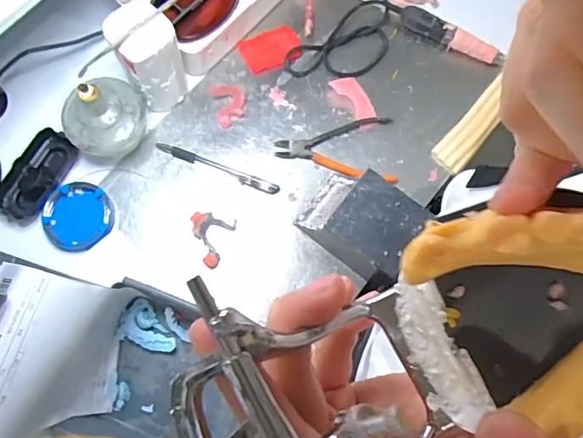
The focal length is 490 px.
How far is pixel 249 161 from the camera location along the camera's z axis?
605 mm

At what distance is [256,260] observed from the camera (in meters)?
0.579

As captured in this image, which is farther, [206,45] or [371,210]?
[206,45]

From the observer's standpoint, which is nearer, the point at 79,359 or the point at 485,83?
the point at 79,359

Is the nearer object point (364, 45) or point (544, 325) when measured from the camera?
point (544, 325)

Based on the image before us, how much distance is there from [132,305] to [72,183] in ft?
0.529

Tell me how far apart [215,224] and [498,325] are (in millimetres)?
459

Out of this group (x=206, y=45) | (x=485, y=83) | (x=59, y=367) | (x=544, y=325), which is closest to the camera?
(x=544, y=325)

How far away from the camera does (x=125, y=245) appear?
57.3 cm

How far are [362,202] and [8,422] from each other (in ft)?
1.223

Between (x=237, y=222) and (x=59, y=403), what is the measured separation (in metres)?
0.260

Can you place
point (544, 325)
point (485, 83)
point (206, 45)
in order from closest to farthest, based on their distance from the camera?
point (544, 325) < point (206, 45) < point (485, 83)

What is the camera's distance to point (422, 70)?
0.652 meters

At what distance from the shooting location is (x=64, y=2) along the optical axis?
0.641 meters

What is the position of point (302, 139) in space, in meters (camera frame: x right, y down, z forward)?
(0.013, -0.100, 0.617)

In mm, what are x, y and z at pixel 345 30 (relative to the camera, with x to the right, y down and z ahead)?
(72, -252, 659)

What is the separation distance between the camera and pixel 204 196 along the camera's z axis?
23.17 inches

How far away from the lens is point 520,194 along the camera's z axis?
0.128 meters

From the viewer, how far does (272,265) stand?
580 mm

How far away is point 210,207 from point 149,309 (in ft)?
0.445

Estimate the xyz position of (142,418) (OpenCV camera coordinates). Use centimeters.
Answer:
(-15.9, 21.3, 52.4)

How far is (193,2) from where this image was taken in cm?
59.7
